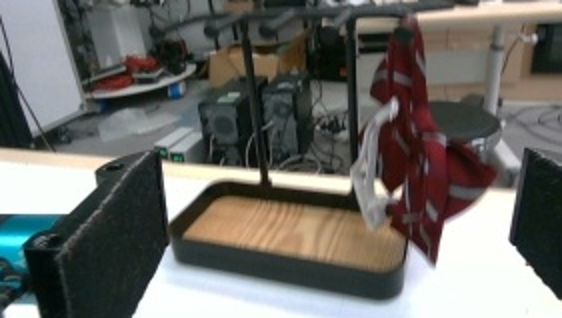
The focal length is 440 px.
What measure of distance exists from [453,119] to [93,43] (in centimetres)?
256.2

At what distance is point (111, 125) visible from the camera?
100.44 inches

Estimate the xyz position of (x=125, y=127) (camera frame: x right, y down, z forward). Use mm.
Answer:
(-889, -183, 2507)

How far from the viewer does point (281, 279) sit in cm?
33.7

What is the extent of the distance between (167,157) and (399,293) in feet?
5.286

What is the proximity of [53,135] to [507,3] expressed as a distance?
2.367 m

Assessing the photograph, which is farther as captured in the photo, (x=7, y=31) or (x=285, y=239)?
(x=7, y=31)

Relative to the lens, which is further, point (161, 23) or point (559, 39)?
point (161, 23)

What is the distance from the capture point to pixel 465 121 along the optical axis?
115.0 centimetres

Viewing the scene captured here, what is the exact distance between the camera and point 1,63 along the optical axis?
51.13 inches

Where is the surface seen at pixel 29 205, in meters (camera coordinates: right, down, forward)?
(-0.284, 0.052, 0.498)

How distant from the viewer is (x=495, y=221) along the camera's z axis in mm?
388

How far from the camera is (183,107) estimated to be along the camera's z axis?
2.827 m

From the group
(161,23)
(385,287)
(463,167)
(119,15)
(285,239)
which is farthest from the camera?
(161,23)

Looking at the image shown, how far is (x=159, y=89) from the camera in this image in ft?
9.945

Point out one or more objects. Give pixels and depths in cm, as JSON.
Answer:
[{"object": "dark red patterned cloth", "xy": [417, 149], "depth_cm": 27.8}, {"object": "wooden-floored tray", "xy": [295, 237], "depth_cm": 37.7}]

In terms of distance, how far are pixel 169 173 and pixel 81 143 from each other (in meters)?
2.070

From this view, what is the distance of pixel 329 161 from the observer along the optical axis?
1.939 m
